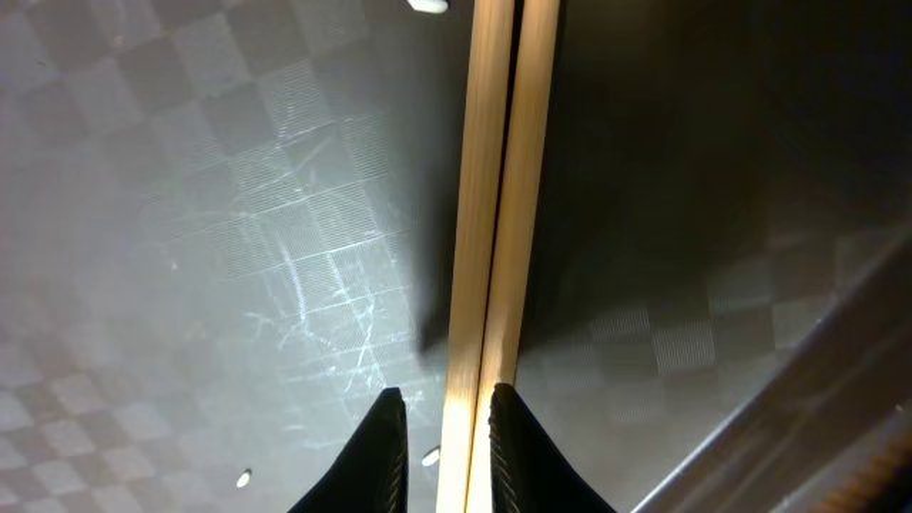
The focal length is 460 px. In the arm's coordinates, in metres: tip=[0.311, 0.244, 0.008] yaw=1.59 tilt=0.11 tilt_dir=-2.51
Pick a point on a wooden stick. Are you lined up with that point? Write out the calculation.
Wooden stick: at (492, 22)
Where the gripper would land: (453, 396)
Gap right in the picture ≈ 0.006 m
Gap up in the picture ≈ 0.075 m
Picture right, in the arm's axes = (cos(yaw), sin(yaw)) = (cos(1.59), sin(1.59)) = (-0.019, 1.000)
Picture up, in the arm's axes = (-sin(yaw), cos(yaw)) = (-1.000, -0.019)
Move = gap right × picture right + gap up × picture up = 0.006 × (-0.019, 1.000) + 0.075 × (-1.000, -0.019) = (-0.075, 0.005) m
Goal = tip + move = (0.311, 0.244) + (-0.075, 0.005) = (0.236, 0.249) m
Length of the move = √((-0.075)² + 0.005²) = 0.075 m
Lined up (within 0.02 m)? 0.075 ≥ 0.02, so no
